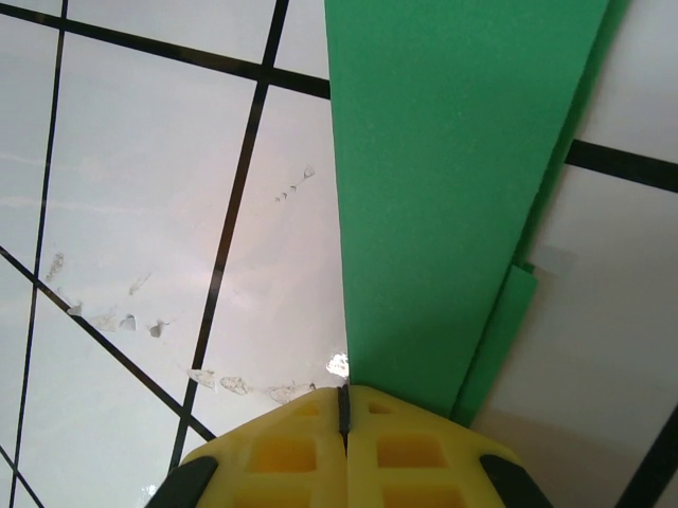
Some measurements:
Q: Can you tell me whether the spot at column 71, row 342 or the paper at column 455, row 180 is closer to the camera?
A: paper at column 455, row 180
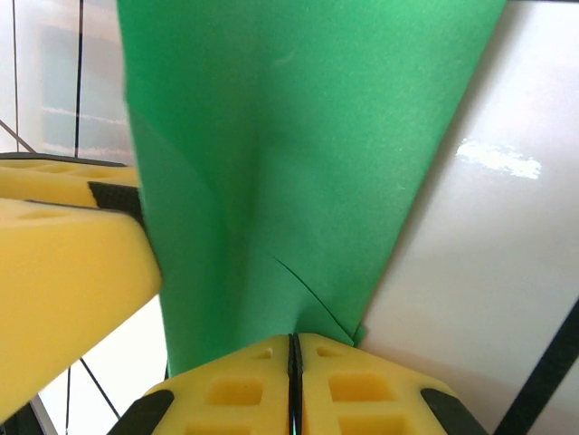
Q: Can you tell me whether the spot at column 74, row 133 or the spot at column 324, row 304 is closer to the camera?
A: spot at column 324, row 304
